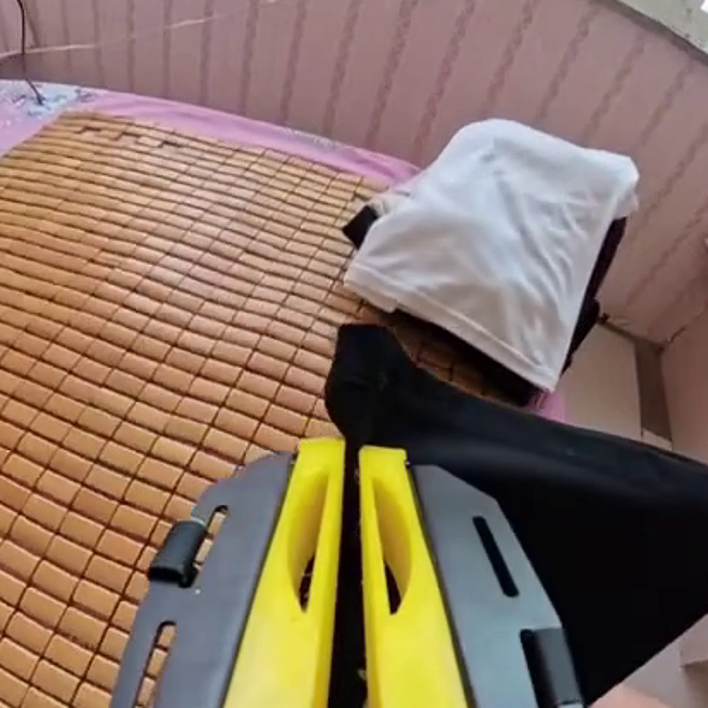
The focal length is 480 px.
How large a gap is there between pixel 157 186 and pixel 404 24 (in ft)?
2.72

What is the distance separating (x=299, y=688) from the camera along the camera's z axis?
0.06 m

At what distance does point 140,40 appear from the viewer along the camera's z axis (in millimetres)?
1254

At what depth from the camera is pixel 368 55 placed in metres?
1.17

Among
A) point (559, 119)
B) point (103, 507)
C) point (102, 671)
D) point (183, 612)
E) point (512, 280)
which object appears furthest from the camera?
point (559, 119)

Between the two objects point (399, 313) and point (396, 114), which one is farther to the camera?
point (396, 114)

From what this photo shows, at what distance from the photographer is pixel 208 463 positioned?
41.8 centimetres

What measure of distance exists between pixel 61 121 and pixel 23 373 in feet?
1.92

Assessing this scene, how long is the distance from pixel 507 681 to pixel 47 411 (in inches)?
18.86

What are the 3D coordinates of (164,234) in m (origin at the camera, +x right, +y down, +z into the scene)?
(-0.246, -0.161, 0.604)

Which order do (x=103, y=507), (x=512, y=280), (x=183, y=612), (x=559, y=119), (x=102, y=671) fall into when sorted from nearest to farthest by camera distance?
(x=183, y=612) → (x=102, y=671) → (x=103, y=507) → (x=512, y=280) → (x=559, y=119)

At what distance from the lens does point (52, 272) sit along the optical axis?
0.53 metres

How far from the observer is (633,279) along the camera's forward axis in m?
1.40

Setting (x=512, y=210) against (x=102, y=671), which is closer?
(x=102, y=671)

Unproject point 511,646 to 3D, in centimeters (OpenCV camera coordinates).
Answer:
(2.5, 4.5, 6.4)

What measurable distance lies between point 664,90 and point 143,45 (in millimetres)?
1438

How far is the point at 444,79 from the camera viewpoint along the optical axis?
3.824ft

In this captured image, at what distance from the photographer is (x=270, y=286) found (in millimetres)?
579

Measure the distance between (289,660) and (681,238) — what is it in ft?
5.17

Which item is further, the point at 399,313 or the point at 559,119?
the point at 559,119

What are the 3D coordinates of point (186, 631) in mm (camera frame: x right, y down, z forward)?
(-27, 43, 66)

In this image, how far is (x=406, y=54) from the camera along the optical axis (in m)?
1.14

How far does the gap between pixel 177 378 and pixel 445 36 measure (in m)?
1.10
